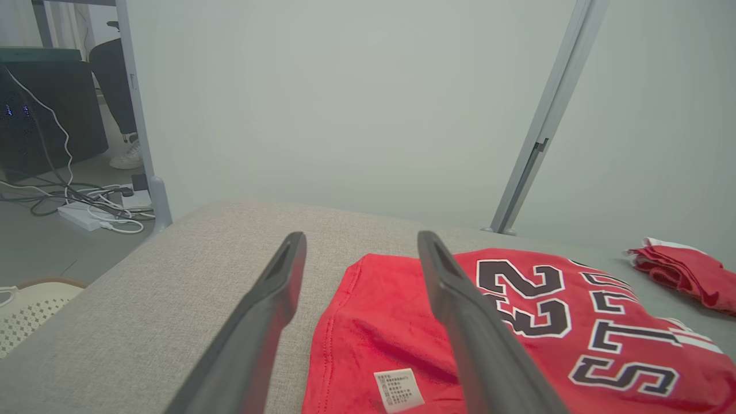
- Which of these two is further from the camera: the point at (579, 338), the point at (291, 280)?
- the point at (579, 338)
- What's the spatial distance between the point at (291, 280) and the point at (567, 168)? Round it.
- roughly 0.84 metres
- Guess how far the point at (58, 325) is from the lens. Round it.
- roughly 0.24 metres
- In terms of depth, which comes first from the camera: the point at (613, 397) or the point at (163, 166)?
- the point at (613, 397)
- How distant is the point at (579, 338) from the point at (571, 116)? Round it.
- roughly 0.64 metres
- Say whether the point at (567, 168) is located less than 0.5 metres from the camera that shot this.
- no
